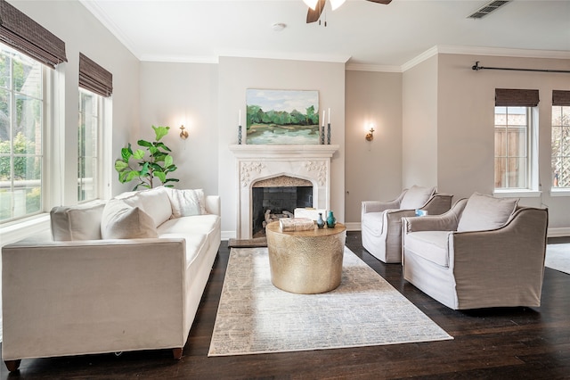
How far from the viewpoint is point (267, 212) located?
5.24 meters

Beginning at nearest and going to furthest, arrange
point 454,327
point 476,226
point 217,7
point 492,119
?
point 454,327, point 476,226, point 217,7, point 492,119

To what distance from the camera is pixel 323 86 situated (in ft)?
16.3

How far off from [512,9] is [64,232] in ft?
16.1

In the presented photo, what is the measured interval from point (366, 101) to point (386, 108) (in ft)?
1.36

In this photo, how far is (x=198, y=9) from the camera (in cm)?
345

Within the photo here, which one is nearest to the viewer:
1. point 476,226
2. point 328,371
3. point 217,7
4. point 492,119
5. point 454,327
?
point 328,371

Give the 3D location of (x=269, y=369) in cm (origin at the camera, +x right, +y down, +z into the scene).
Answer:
(-9, 102, 171)

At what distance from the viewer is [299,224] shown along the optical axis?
2.79 m

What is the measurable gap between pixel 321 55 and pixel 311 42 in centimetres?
54

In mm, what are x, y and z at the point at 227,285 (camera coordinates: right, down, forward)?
(-558, 921, 2910)

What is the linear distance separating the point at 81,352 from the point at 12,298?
1.58 ft

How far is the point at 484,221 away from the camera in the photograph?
2.65 m

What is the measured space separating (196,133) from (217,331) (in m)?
3.69

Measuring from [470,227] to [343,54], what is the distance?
3.36m

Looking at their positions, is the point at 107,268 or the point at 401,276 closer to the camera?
the point at 107,268

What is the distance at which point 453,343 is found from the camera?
1970mm

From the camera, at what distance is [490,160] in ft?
15.7

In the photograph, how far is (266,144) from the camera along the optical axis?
4.79m

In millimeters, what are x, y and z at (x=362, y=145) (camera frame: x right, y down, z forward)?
(1404, -804, 5465)

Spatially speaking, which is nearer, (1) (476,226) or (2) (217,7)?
(1) (476,226)

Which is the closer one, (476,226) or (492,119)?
(476,226)

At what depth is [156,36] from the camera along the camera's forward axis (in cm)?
418
